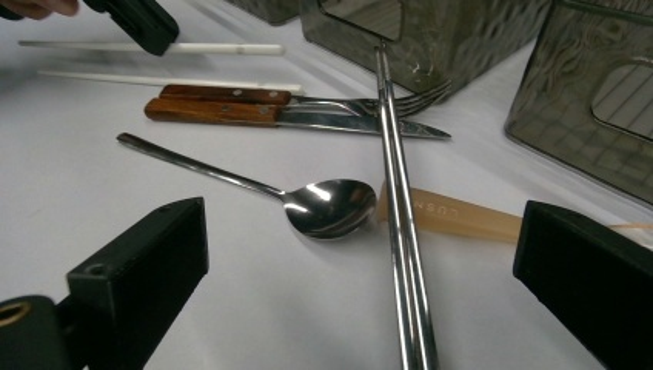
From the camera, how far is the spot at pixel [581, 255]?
The spot at pixel [581, 255] sits about 72 mm away.
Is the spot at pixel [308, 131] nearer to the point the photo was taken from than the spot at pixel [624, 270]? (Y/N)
N
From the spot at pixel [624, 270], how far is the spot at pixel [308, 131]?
Somewhere around 173 mm.
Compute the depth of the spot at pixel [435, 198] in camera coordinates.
That's 156 mm.
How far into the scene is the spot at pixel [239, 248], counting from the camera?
About 162 mm from the camera.
